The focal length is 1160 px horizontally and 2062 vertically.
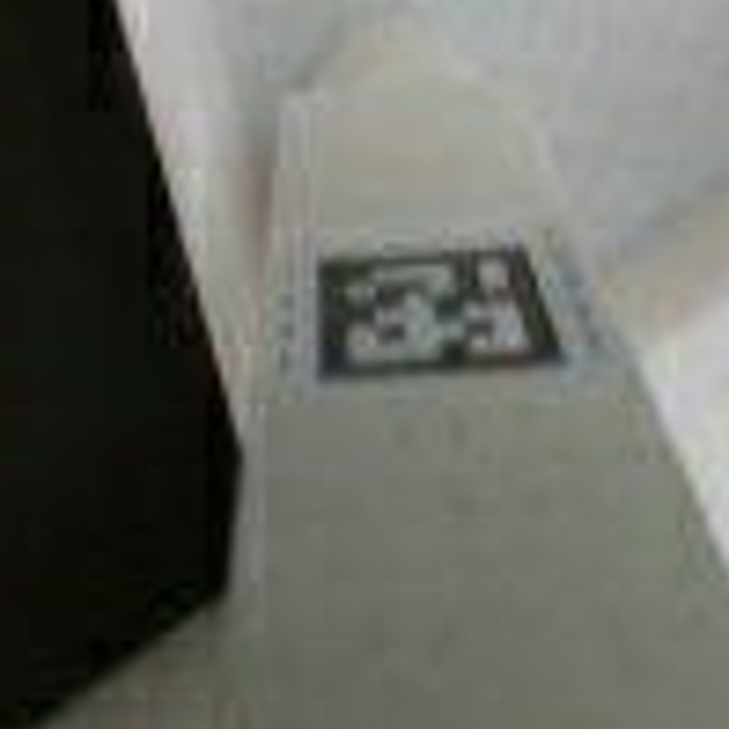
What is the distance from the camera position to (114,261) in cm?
18.4

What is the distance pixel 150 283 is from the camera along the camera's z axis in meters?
0.18

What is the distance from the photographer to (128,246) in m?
0.18

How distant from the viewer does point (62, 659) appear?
0.20m

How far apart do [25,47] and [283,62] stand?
0.04 m

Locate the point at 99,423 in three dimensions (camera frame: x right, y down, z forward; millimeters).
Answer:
(-43, 5, 189)

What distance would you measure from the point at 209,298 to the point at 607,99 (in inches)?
2.51

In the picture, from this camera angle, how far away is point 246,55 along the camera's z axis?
0.17 m

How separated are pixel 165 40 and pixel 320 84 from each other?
0.091ft

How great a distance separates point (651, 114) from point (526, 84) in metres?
0.02

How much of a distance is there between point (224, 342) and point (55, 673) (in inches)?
2.31

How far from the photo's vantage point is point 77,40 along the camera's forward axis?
0.18m

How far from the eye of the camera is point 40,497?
0.629ft

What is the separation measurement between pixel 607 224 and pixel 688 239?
1.3 cm

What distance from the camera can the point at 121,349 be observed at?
0.614 feet

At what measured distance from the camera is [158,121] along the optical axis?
0.15 metres

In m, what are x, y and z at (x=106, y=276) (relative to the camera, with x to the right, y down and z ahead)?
(-0.041, -0.008, 0.185)

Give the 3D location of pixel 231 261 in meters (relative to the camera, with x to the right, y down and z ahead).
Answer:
(-0.018, -0.008, 0.158)
